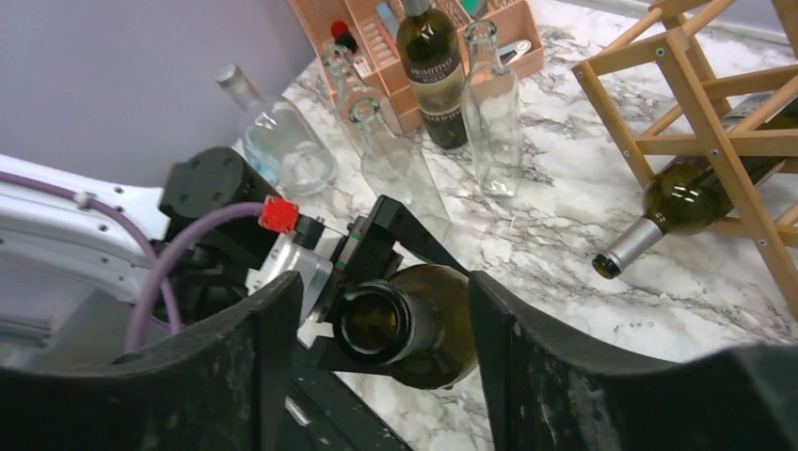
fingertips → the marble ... 44.8 centimetres
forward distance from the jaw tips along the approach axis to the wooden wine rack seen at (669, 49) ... 23.7 centimetres
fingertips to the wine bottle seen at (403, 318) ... 1.6 centimetres
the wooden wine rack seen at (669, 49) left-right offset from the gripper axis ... 22.1 centimetres to the right
